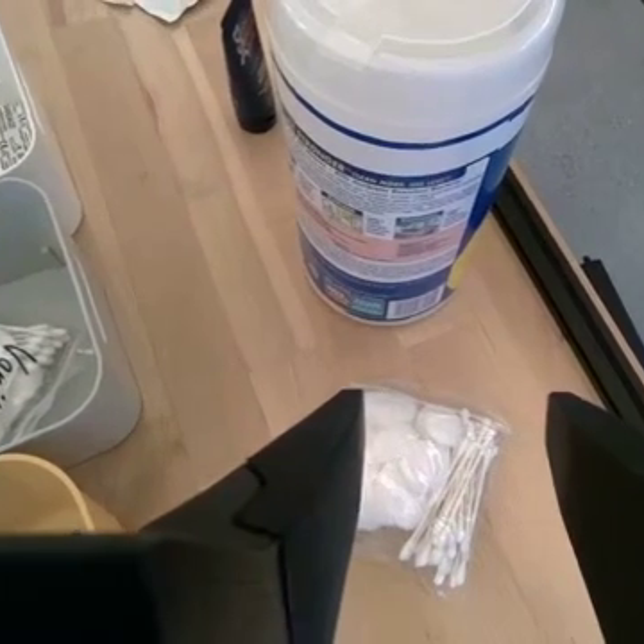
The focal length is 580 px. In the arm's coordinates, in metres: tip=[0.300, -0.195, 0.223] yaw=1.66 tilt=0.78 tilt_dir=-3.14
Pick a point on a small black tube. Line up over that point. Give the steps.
Small black tube: at (249, 77)
Spot straight below the gripper: (393, 521)
Offset right in the image ≈ -0.097 m
Offset up in the image ≈ 0.267 m
Image right, in the arm's axes = (cos(yaw), sin(yaw)) = (cos(1.66), sin(1.66)) = (-0.089, 0.996)
Image up, in the arm's axes = (-sin(yaw), cos(yaw)) = (-0.996, -0.089)
Move = offset right × image right + offset up × image up = -0.097 × (-0.089, 0.996) + 0.267 × (-0.996, -0.089) = (-0.257, -0.120) m
Target = tip + move = (0.300, -0.195) + (-0.257, -0.120) = (0.043, -0.315) m
Length of the move = √((-0.257)² + (-0.120)²) = 0.284 m
Lined up before moving (within 0.02 m)? 0.284 ≥ 0.02, so no
